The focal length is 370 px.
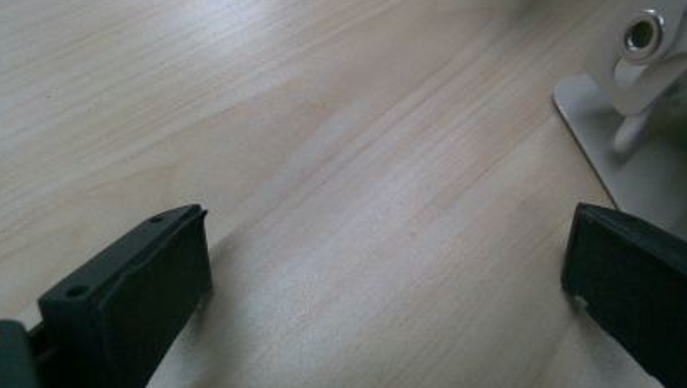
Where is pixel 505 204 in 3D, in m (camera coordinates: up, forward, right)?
(-0.003, 0.110, 0.049)

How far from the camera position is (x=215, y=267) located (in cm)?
10.2

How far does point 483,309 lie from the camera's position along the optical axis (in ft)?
0.317

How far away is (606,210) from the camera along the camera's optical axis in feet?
0.264

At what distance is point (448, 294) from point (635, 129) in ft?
0.266

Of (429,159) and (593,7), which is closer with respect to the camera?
(429,159)

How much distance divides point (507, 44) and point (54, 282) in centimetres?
16.9

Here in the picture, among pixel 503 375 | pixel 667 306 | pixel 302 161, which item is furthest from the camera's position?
pixel 302 161

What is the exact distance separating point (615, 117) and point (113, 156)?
6.56 inches

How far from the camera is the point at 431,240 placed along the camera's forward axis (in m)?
0.105

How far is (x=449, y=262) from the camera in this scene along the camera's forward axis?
0.102 meters

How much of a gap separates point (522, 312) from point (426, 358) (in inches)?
1.14

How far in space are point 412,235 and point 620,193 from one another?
6.6 cm

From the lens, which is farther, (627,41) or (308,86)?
(308,86)

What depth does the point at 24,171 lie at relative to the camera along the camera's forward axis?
116 mm

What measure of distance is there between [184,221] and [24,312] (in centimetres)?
5.8

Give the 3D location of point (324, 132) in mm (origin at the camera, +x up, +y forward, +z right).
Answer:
(20, 122, -6)

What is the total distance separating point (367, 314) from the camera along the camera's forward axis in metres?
0.096

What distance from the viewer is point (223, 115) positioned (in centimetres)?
12.5

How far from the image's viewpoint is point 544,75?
5.24 inches

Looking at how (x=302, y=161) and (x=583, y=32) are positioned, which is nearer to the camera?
(x=302, y=161)

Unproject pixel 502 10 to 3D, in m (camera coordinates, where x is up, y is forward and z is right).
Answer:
(0.075, 0.148, 0.065)

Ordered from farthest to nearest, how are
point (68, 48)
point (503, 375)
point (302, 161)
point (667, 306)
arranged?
point (68, 48) → point (302, 161) → point (503, 375) → point (667, 306)
